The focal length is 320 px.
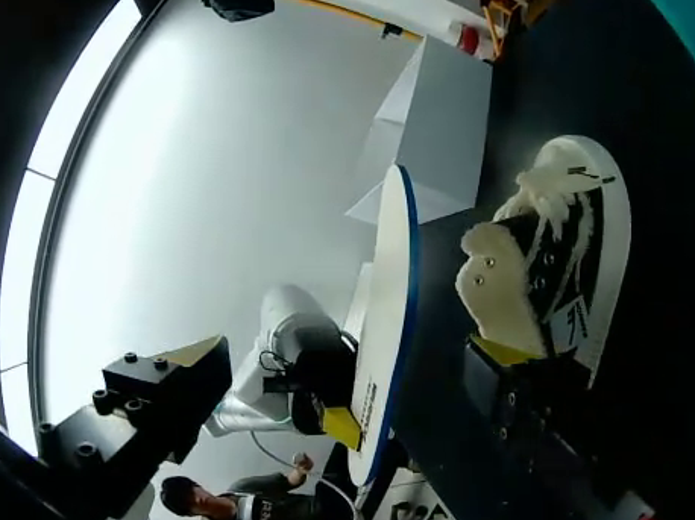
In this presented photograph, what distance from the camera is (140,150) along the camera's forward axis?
1505mm

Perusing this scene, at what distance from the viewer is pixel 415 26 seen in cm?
185.1

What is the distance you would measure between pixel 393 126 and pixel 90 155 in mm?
1878

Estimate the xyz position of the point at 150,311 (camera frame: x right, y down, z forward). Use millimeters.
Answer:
(-1093, 311, 1530)

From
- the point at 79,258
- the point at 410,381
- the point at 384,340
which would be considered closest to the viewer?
the point at 384,340

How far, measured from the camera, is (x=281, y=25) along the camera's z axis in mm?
1587

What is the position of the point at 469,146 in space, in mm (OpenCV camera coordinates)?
(193, -176, 454)

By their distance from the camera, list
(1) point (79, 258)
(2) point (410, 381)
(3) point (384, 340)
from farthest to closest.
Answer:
(1) point (79, 258) > (2) point (410, 381) > (3) point (384, 340)

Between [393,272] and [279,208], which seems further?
[279,208]

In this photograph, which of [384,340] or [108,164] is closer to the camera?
[384,340]

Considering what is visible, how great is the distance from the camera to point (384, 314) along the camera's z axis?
20.2 cm

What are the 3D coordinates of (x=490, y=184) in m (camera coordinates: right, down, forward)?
(0.208, -0.106, 0.420)

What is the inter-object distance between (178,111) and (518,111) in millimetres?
1818

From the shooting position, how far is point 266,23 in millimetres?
1574

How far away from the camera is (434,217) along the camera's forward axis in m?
0.58

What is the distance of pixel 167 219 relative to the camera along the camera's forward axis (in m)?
1.54

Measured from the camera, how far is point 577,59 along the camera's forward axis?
9.79 inches

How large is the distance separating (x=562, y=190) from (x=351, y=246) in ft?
5.00

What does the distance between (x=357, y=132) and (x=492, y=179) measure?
140.8 cm

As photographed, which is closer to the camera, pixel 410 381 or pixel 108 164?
pixel 410 381

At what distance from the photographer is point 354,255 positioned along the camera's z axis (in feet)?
5.62

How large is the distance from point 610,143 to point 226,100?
184.4 centimetres

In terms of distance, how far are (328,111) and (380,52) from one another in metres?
0.55
